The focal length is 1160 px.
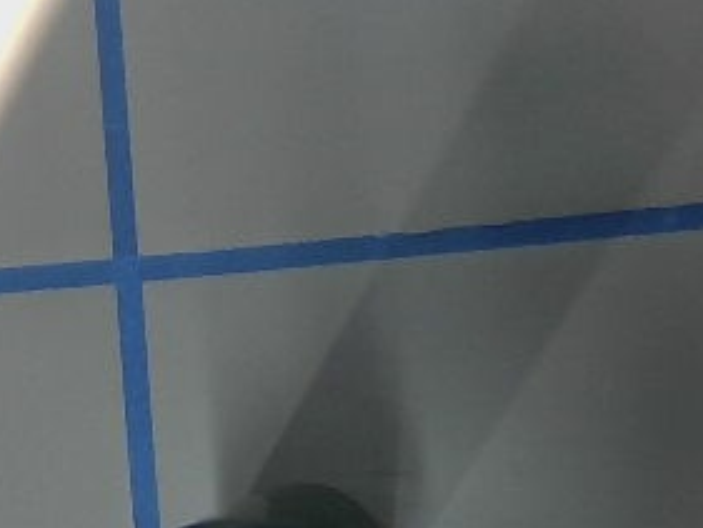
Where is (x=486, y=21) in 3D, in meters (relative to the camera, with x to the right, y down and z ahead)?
(0.051, -0.091, 0.448)

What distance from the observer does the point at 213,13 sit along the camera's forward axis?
0.456 metres

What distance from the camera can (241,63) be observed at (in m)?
0.453

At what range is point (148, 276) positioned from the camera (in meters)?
0.447

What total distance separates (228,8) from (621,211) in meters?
0.169

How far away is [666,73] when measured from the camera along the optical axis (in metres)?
0.441

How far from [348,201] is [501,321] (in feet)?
0.242

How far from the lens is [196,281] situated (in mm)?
446

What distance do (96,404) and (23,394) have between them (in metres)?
0.029

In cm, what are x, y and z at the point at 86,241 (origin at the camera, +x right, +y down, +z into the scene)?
(-10.3, -0.8, 45.0)

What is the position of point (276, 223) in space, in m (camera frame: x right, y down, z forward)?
(-0.029, -0.015, 0.446)

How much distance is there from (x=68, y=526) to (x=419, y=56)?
0.224 meters

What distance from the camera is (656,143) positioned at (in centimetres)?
43.8

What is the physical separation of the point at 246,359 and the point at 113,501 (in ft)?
0.246

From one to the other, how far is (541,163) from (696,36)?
74 mm

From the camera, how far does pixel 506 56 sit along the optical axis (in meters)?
0.446

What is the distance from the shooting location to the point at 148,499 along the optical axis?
0.438m

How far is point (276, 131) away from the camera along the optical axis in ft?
1.475

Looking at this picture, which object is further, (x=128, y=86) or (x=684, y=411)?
(x=128, y=86)
